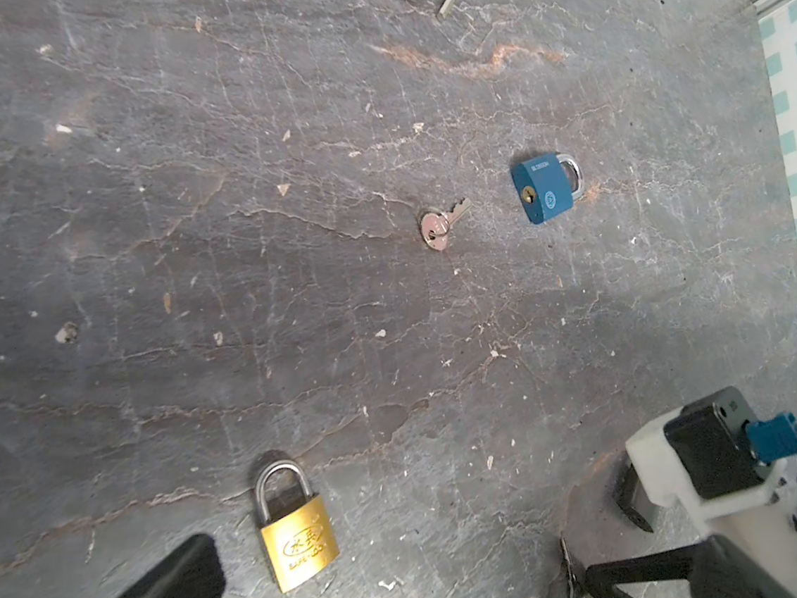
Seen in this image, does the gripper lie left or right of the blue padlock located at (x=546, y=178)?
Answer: left
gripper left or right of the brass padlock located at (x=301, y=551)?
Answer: right
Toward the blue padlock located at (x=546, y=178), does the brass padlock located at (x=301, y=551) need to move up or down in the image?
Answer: up
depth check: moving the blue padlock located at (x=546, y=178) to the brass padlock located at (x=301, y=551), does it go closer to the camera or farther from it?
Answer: closer
